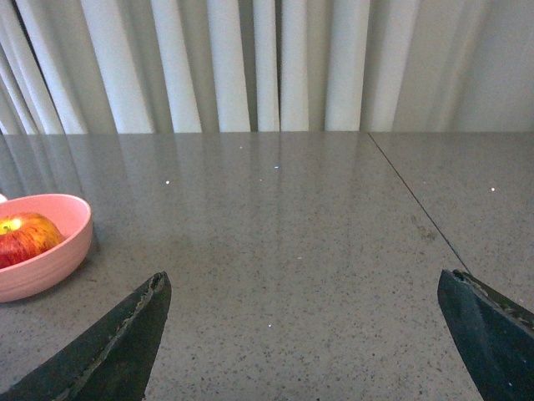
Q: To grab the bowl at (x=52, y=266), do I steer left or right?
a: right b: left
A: b
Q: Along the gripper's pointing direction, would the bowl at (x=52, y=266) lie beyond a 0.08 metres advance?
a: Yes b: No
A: a
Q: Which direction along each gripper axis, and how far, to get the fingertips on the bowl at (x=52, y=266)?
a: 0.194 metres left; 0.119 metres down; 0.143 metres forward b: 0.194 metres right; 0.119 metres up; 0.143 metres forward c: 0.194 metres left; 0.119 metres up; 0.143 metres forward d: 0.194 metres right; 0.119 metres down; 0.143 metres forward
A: a
